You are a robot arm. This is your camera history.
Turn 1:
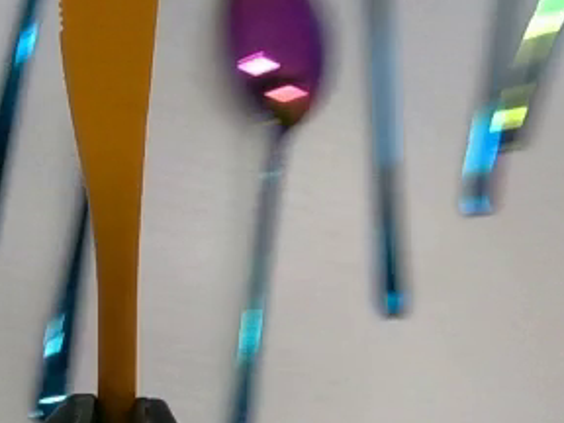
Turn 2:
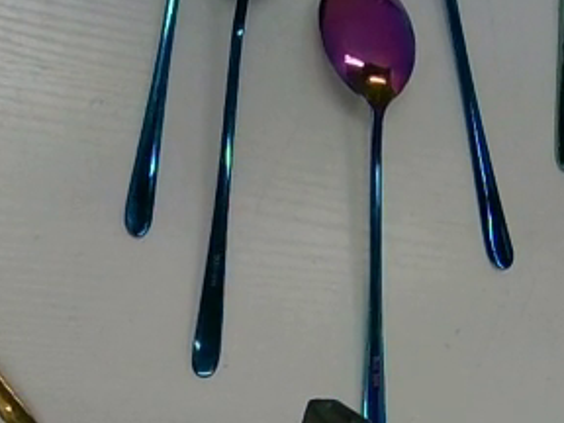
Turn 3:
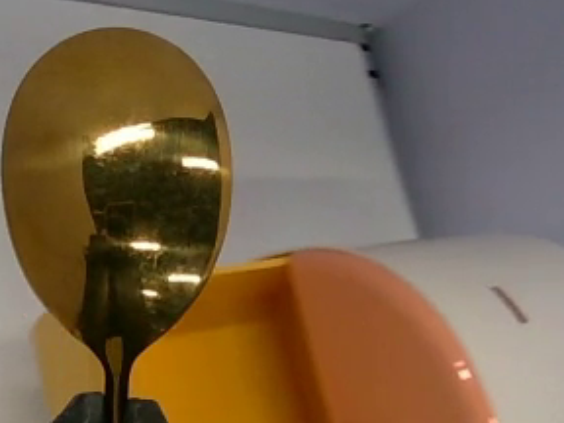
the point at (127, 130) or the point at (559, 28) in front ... point at (127, 130)
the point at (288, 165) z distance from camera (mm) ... 686
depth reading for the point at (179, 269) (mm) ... 129
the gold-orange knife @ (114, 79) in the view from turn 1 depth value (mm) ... 110
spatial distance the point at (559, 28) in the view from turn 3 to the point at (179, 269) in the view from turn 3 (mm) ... 649
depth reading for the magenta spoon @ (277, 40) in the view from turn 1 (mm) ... 256
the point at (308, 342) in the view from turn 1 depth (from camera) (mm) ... 296
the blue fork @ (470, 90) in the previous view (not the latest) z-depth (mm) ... 351
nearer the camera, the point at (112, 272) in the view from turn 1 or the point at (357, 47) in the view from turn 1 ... point at (112, 272) in the view from turn 1
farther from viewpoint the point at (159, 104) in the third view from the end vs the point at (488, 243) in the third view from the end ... point at (488, 243) in the third view from the end
